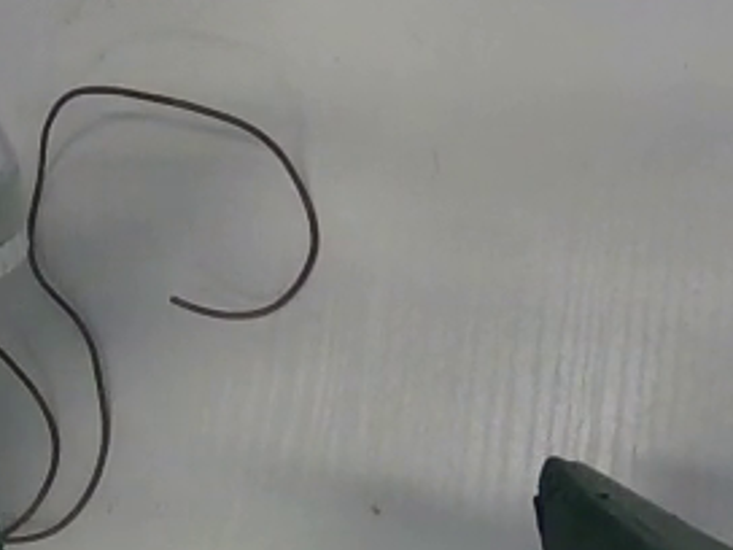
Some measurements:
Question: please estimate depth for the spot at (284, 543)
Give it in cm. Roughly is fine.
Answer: 25

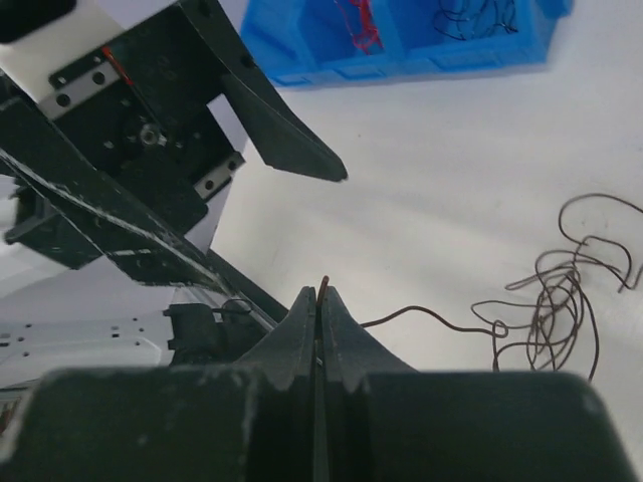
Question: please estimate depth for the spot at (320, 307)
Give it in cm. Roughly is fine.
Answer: 12

